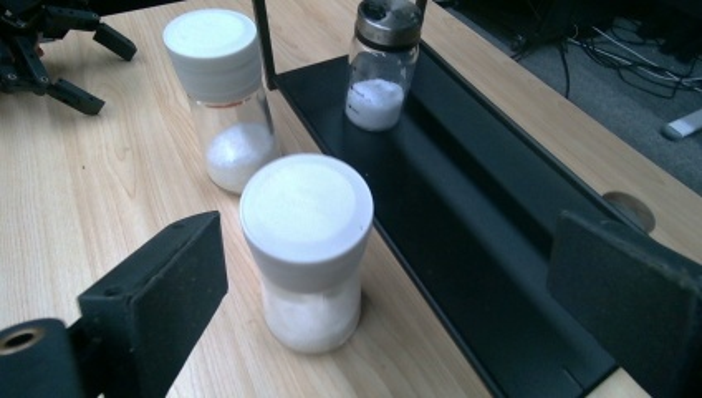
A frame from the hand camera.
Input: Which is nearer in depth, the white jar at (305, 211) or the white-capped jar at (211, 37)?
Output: white jar
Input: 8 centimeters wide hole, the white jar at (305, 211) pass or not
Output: yes
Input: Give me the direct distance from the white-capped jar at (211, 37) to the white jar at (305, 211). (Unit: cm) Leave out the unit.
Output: 14.1
